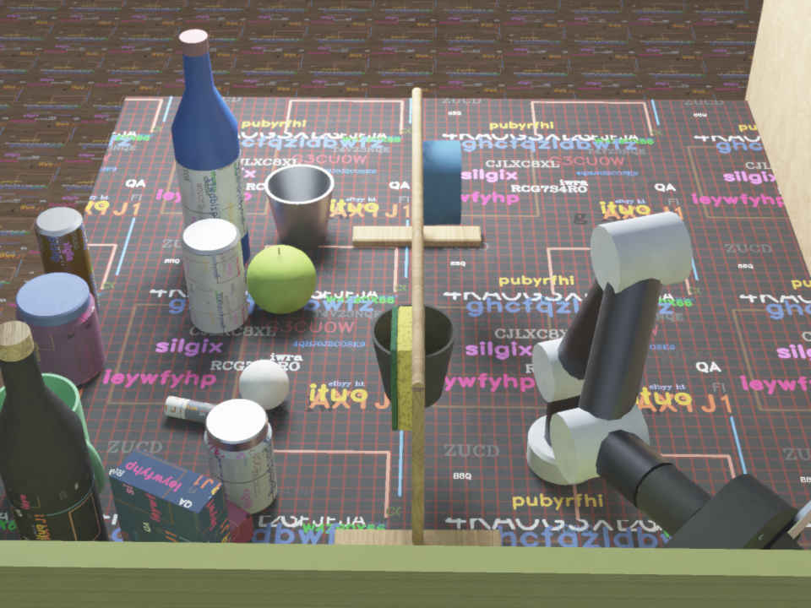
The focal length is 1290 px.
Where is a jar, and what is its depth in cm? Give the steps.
Position in the image: (62, 326)
Opposite edges: (39, 276), (88, 379)
Span in pixels = sqrt((88 - 39)**2 + (379 - 276)**2) = 114 px
Real span ~ 12.4 cm
Distance from the camera = focal length * real span / span in pixels = 1290 * 12.4 / 114 = 140.3 cm
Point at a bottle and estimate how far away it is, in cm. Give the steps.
Position in the image: (207, 146)
Opposite edges: (174, 151), (239, 145)
Span in pixels = sqrt((239 - 174)**2 + (151 - 145)**2) = 65 px
Real span ~ 7.4 cm
Distance from the camera = focal length * real span / span in pixels = 1290 * 7.4 / 65 = 146.9 cm
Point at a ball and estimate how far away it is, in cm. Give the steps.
Position in the image: (263, 383)
Opposite edges: (242, 372), (286, 395)
Span in pixels = sqrt((286 - 242)**2 + (395 - 372)**2) = 50 px
Real span ~ 5.3 cm
Distance from the camera = focal length * real span / span in pixels = 1290 * 5.3 / 50 = 136.7 cm
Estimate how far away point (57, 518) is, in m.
1.116
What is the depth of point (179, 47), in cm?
355.6
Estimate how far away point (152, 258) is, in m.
1.594
